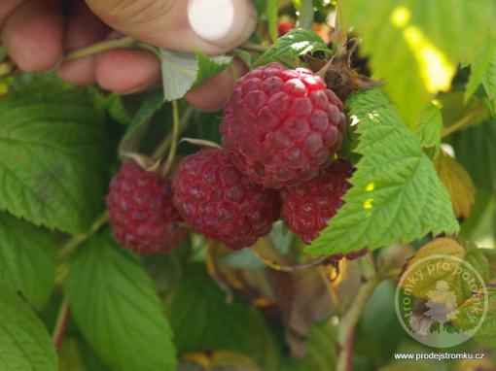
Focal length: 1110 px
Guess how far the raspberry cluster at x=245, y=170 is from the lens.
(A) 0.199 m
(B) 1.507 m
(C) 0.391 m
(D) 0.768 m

(A)

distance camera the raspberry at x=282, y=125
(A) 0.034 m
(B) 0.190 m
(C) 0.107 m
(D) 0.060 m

(B)

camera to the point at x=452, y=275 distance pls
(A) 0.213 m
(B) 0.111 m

(A)

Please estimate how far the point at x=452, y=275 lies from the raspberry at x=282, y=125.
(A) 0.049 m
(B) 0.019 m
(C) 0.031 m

(A)

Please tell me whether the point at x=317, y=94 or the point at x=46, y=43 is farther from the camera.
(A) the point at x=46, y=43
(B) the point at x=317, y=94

(A)

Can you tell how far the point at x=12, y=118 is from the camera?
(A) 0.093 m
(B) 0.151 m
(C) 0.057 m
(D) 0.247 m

(D)

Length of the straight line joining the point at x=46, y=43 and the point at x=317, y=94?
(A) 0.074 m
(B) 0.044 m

(A)

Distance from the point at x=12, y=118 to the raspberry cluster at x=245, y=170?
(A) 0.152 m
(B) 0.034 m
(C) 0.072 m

(C)

